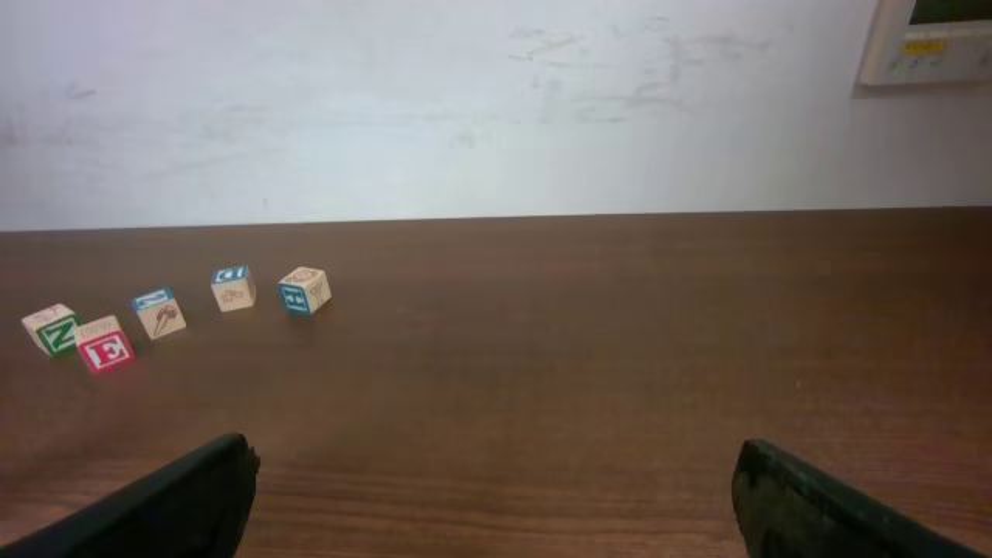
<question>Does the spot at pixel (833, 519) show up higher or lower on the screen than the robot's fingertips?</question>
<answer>Lower.</answer>
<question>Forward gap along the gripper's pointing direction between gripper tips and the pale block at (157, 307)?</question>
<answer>0.311 meters.</answer>
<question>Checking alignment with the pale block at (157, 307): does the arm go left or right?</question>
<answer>Left.</answer>
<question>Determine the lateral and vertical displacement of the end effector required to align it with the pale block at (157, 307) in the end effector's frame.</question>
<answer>0.293 meters left; 0.133 meters down.</answer>
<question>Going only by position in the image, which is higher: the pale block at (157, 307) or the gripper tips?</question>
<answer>The pale block at (157, 307).</answer>
